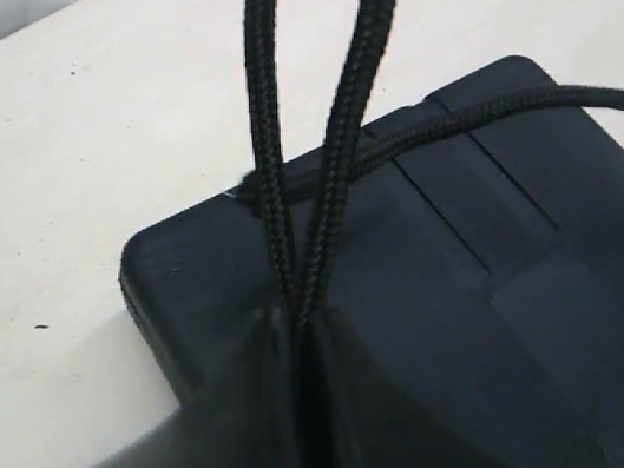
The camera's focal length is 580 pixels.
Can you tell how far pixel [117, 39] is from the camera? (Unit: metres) 0.361m.
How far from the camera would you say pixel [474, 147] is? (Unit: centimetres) 25.7cm.
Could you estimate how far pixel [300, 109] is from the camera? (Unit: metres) 0.333m.
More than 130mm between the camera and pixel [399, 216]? Yes.
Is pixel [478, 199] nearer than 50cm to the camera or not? Yes.
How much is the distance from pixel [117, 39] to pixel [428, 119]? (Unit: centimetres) 21.3cm.
